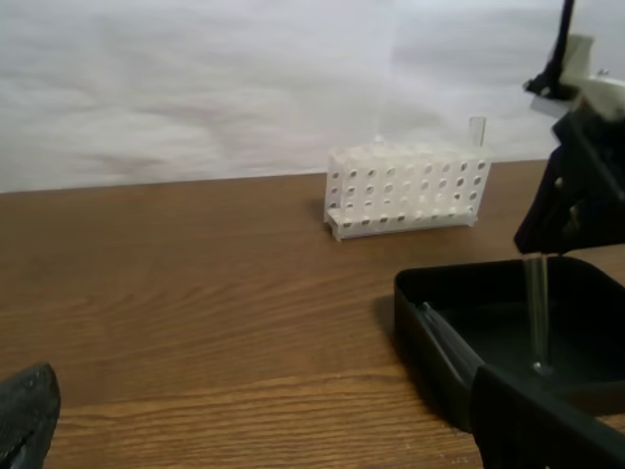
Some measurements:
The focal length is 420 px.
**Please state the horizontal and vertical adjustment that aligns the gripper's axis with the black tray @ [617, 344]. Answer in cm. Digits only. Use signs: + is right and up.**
(27.4, -15.4)

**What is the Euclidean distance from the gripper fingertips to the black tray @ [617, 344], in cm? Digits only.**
37.8

